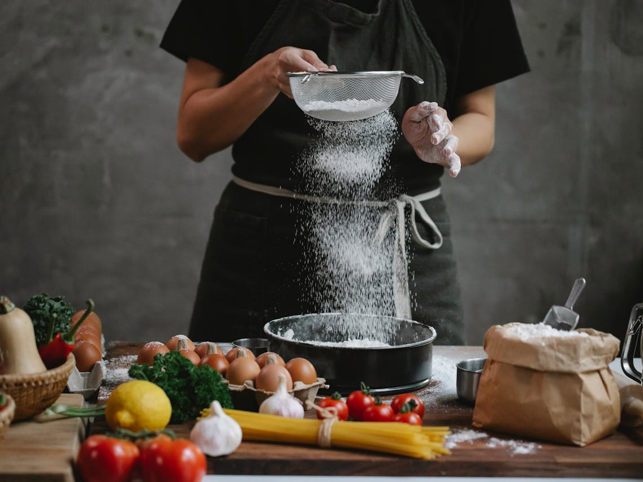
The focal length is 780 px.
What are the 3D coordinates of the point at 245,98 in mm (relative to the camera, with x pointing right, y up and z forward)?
(-199, 374, 2040)

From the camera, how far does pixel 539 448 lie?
1.32 meters

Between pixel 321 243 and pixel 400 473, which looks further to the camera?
pixel 321 243

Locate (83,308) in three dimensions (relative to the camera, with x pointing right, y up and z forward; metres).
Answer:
(-1.11, -0.31, 3.63)

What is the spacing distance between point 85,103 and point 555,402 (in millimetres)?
2684

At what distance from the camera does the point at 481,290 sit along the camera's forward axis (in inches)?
143

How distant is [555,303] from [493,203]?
1.80ft

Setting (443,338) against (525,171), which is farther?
(525,171)

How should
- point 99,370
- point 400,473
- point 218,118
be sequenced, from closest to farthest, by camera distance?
point 400,473, point 99,370, point 218,118

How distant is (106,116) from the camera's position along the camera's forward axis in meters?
3.44

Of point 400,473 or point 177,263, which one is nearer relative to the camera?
point 400,473

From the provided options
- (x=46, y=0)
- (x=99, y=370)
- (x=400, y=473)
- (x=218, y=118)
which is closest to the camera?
(x=400, y=473)

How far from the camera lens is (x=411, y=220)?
2213mm

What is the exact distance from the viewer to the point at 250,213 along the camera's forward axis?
2.24m

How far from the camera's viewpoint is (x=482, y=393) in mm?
1430

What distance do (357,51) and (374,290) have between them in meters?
0.69

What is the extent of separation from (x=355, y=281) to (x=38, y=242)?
190 cm

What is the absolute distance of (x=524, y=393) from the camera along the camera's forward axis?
4.46ft

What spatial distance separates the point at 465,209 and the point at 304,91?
1.90 metres

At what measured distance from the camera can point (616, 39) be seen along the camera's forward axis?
3431 mm

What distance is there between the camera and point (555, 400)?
1340 millimetres

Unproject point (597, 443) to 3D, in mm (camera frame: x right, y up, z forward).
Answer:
(480, -352, 1357)

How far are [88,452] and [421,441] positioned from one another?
519mm
